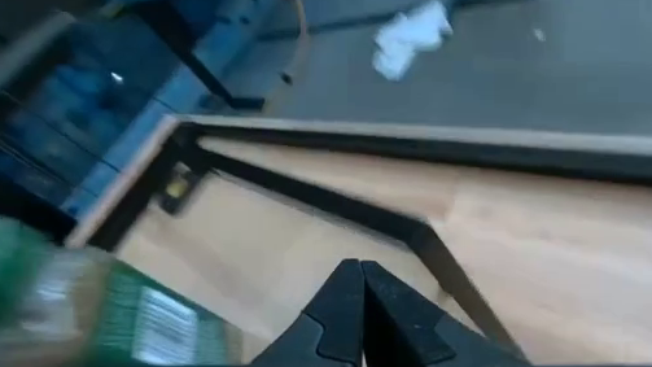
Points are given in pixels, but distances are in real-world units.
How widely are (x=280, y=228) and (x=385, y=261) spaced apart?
0.459 feet

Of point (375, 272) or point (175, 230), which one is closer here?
point (375, 272)

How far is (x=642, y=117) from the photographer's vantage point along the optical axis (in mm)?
1168

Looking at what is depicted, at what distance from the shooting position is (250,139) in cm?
59.2

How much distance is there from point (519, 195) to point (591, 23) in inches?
59.00

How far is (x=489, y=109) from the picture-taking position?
1.50m

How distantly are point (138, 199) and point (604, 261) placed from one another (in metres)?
0.61

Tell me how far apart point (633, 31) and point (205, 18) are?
2.93 meters

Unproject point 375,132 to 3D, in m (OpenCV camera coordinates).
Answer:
(0.051, -0.053, 0.445)

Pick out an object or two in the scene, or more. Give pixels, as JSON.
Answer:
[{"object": "green-lidded jar", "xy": [53, 320]}]

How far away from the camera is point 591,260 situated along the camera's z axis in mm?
269

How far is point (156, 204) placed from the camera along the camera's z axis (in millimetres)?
643

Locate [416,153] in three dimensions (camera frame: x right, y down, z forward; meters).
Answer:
(0.085, -0.028, 0.397)

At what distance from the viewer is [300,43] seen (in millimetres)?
2698

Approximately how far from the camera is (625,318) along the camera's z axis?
23.9cm

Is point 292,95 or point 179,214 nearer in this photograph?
point 179,214

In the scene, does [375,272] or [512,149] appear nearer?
[375,272]

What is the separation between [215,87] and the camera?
2.64 metres
